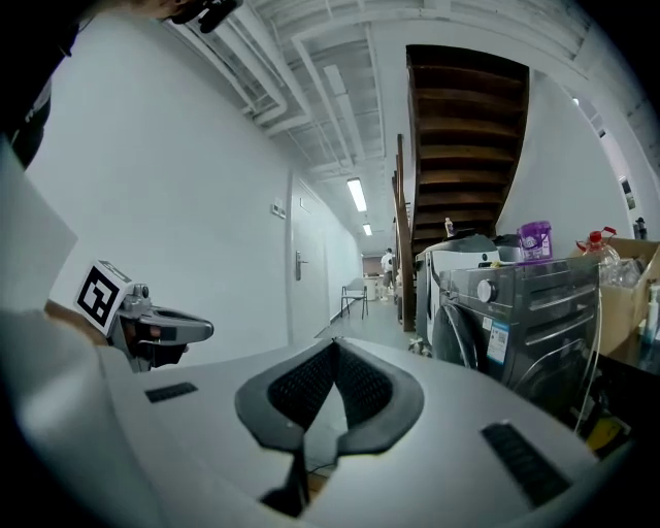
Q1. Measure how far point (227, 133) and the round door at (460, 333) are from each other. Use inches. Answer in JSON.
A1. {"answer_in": 68.9}

